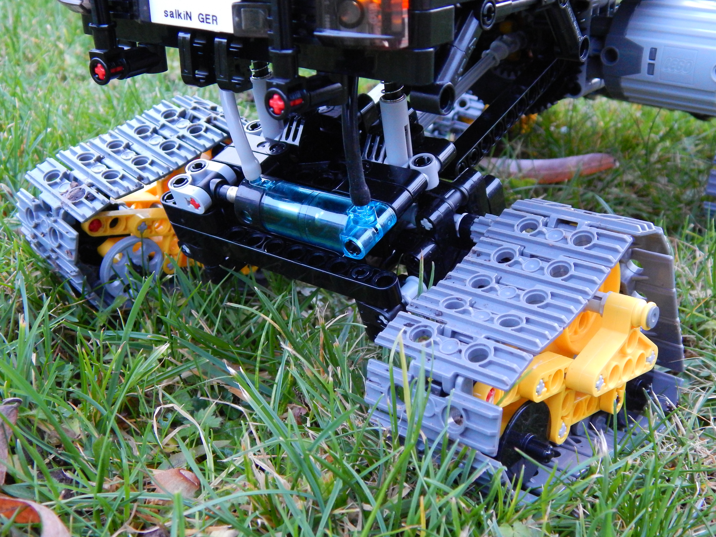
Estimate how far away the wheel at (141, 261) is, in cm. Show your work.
Opposite edges: (101, 281), (157, 244)
True size ≈ 2.4 cm
Apparent size = √((157 − 101)² + (281 − 244)²) = 67 px
Focal length ≈ 890 px
Distance from the camera = focal length × true size ÷ apparent size = 890 × 2.4 ÷ 67 = 31.9 cm
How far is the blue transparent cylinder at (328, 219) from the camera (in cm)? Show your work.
Opposite edges: (261, 200), (390, 228)
True size ≈ 3.6 cm
Apparent size = √((390 − 261)² + (228 − 200)²) = 132 px
Distance from the camera = focal length × true size ÷ apparent size = 890 × 3.6 ÷ 132 = 24.3 cm
